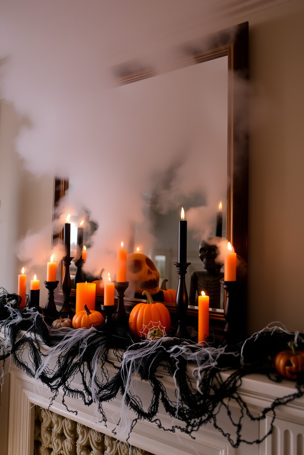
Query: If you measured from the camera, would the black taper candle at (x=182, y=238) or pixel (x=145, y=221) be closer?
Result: black taper candle at (x=182, y=238)
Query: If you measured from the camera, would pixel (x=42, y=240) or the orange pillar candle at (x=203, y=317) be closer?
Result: orange pillar candle at (x=203, y=317)
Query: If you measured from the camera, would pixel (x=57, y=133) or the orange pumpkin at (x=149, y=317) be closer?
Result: orange pumpkin at (x=149, y=317)
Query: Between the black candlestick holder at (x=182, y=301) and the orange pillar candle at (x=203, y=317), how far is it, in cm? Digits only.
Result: 8.6
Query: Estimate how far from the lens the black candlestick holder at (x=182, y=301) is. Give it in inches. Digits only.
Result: 41.3
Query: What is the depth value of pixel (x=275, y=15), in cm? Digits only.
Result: 108.7
